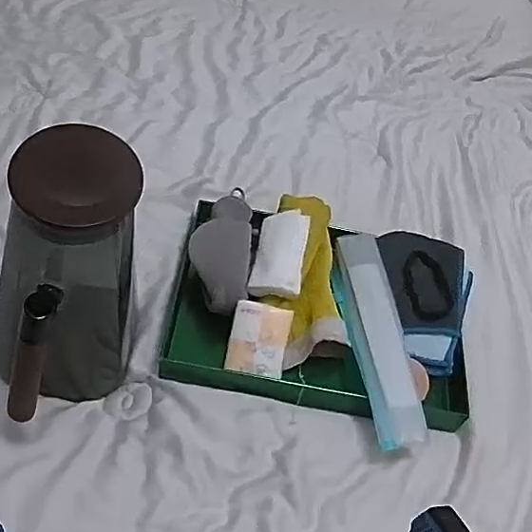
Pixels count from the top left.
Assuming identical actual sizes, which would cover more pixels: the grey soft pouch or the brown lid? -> The brown lid.
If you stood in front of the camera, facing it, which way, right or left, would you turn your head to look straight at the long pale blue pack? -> Left.
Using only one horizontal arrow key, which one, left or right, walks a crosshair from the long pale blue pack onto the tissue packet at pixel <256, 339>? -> Left.
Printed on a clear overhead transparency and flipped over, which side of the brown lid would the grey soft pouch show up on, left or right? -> Left.
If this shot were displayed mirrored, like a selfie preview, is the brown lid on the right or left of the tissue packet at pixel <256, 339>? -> Right.
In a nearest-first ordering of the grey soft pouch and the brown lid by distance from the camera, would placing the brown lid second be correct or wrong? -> Wrong.
